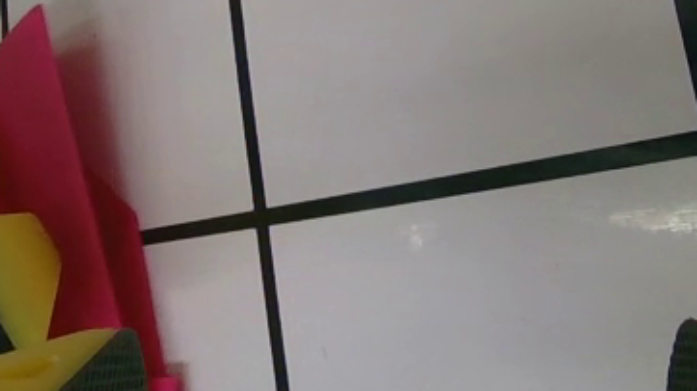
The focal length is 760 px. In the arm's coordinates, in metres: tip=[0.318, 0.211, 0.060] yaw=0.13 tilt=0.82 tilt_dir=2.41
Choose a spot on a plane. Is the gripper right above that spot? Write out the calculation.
Plane: at (25, 135)
Spot straight below the gripper: (565, 308)
Offset right in the image ≈ -0.153 m
Offset up in the image ≈ 0.036 m
Image right, in the arm's axes = (cos(yaw), sin(yaw)) = (cos(0.13), sin(0.13)) = (0.992, 0.130)
Image up, in the arm's axes = (-sin(yaw), cos(yaw)) = (-0.130, 0.992)
Move = offset right × image right + offset up × image up = -0.153 × (0.992, 0.130) + 0.036 × (-0.130, 0.992) = (-0.156, 0.016) m
Target = tip + move = (0.318, 0.211) + (-0.156, 0.016) = (0.162, 0.227) m
Distance to move = √((-0.156)² + 0.016²) = 0.157 m
Lined up (within 0.02 m)? 0.157 ≥ 0.02, so no
